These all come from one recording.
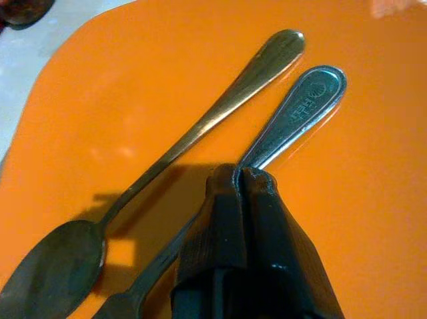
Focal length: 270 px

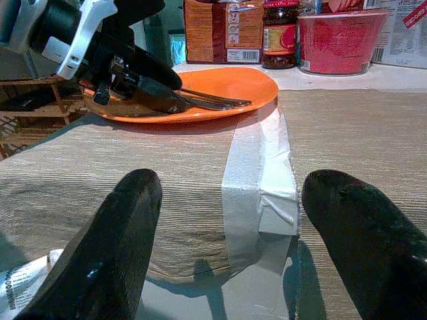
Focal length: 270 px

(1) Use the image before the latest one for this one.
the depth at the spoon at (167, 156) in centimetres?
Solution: Approximately 12.4 centimeters.
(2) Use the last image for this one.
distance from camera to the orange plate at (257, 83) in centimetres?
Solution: Approximately 34.7 centimeters.
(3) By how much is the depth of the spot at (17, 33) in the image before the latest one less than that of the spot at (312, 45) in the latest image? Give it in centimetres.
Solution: 16.9 centimeters.
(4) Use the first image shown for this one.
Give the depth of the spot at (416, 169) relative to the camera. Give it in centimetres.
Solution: Approximately 8.9 centimeters.
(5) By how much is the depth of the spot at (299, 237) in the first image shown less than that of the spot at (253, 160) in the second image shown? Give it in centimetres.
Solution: 11.6 centimeters.
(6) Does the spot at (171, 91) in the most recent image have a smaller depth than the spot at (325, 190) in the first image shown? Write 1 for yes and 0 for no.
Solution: 0
